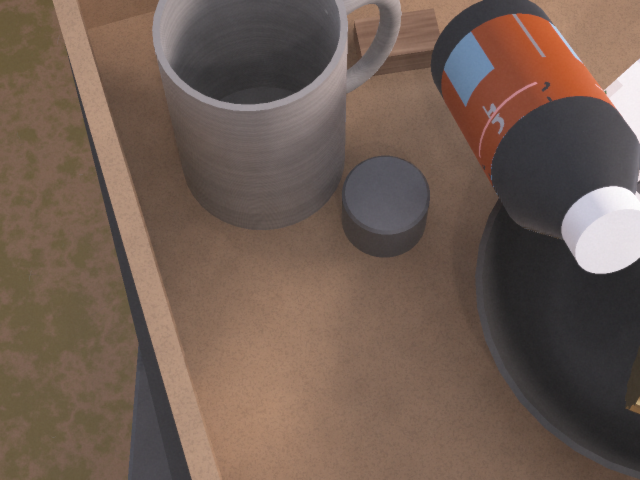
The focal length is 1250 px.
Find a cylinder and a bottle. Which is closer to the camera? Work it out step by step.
Cylinder: pixel (385, 206), depth ≈ 57.1 cm
Bottle: pixel (542, 130), depth ≈ 45.9 cm
Comparison: 45.9 < 57.1
Closer: bottle
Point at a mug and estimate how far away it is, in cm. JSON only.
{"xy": [260, 64], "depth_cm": 60.7}
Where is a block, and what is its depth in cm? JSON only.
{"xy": [407, 44], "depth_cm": 62.2}
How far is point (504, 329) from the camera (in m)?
0.55
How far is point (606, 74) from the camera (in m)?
0.63
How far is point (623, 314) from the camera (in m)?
0.57
